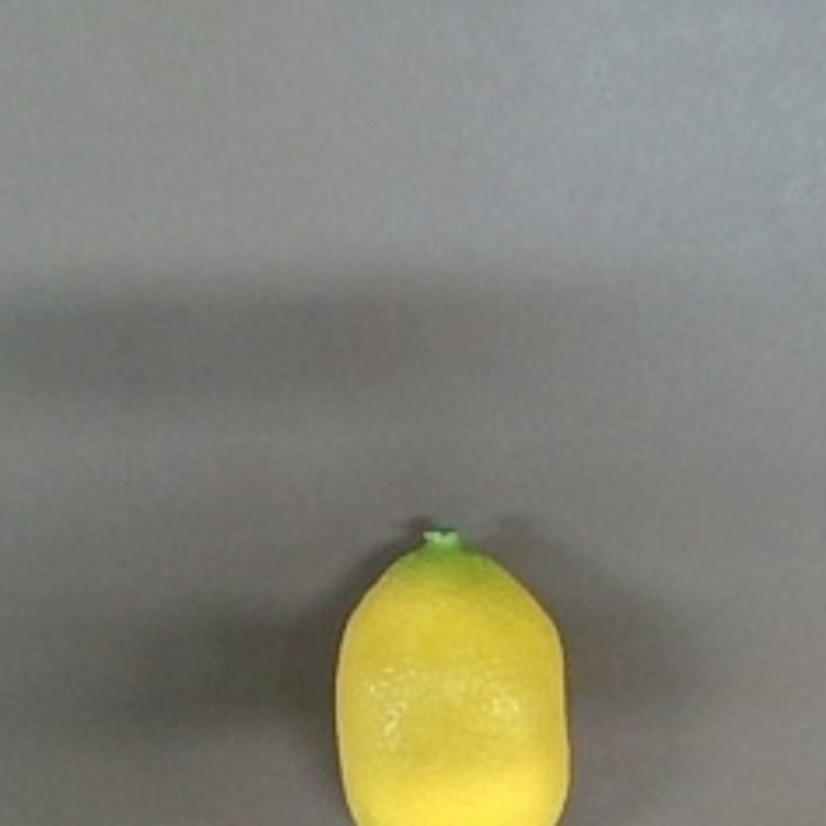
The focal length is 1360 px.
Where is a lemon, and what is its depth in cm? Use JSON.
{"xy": [449, 659], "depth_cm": 32.7}
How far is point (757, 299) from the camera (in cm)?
35.7
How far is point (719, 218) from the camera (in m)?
0.35
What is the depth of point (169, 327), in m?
0.36
